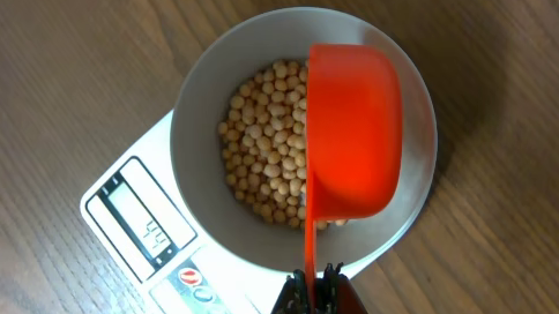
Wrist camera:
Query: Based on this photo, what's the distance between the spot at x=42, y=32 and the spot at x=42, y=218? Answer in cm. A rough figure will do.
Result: 14
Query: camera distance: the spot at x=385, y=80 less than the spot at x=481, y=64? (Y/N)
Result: Y
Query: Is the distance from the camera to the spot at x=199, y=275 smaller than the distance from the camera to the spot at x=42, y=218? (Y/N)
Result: Y
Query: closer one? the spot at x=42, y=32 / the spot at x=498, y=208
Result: spot at x=498, y=208
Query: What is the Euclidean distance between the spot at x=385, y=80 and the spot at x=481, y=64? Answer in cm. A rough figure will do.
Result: 16
